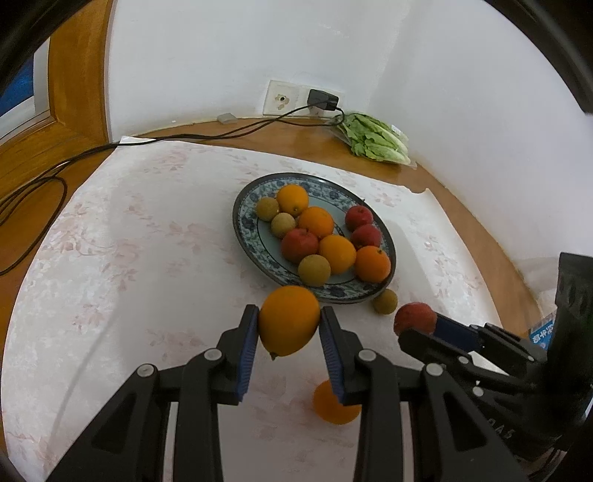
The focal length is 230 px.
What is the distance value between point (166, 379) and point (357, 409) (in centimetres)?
11.3

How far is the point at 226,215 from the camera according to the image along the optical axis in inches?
8.79

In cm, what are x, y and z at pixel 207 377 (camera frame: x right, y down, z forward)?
(-2.7, 4.2, 6.6)

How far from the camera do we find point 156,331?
0.14m

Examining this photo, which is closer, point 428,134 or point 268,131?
point 268,131

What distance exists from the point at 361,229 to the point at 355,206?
0.04 meters

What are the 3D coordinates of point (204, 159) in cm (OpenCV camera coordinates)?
(-11.5, -13.1, 28.5)

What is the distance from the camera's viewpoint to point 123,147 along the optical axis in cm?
26.2

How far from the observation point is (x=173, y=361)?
12.7cm

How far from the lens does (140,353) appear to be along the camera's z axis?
122mm

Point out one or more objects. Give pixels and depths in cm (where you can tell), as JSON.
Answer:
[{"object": "loose orange", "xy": [335, 408]}, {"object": "tablecloth", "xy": [111, 260], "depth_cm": 15.5}]

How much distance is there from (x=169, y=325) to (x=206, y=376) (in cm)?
9.5

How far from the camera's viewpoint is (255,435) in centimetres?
11.1

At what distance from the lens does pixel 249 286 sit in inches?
7.14

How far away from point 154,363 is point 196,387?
0.09m

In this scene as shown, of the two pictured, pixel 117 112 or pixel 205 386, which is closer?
pixel 205 386

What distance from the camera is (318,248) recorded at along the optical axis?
0.635 ft

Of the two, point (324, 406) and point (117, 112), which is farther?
point (117, 112)
